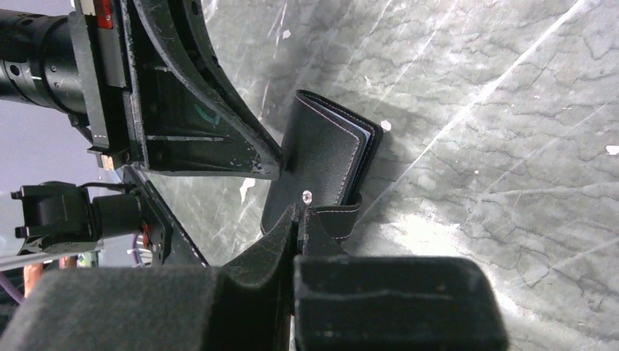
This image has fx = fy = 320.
Along the camera's viewing axis, the spot at 36,248 is 0.371 m out.
Straight-line distance, the spot at 316,103 to the spot at 36,248: 0.398 m.
From the lens, the spot at 50,213 is about 0.382 m away.
The distance from the camera to the spot at 252,37 exceeds that to the spot at 316,103 by 0.075 m.
